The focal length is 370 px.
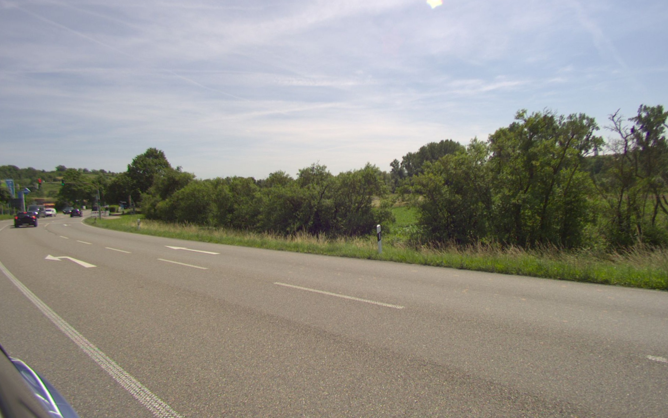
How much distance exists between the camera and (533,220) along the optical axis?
1550 cm

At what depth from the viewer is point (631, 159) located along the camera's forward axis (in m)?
14.3

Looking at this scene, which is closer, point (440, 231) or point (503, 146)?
point (503, 146)

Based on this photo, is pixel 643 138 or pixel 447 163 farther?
pixel 447 163

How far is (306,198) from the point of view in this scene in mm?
22683

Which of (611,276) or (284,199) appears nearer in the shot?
(611,276)

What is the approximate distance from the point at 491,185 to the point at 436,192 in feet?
8.04

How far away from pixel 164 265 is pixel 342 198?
49.5ft

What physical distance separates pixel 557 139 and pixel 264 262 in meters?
12.0

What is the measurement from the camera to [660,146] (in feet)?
40.1

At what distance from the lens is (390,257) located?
10.8m

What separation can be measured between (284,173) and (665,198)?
20.2 m

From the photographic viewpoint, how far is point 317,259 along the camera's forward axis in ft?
37.4

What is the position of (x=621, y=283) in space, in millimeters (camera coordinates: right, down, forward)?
(5537, 1390, 7052)

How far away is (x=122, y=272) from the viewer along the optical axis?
9252 millimetres

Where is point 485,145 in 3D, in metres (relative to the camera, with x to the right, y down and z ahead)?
(7.69, -3.15, 18.56)

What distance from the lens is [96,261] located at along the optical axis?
11708 millimetres

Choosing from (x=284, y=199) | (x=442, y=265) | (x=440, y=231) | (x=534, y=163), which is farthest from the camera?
(x=284, y=199)

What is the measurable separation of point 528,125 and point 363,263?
1063 cm

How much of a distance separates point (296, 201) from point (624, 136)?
17085 mm

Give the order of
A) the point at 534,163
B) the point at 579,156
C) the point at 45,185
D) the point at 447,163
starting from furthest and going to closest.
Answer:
1. the point at 45,185
2. the point at 447,163
3. the point at 534,163
4. the point at 579,156

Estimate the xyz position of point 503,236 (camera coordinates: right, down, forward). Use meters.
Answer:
(6.75, 1.05, 14.61)

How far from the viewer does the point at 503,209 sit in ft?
57.8
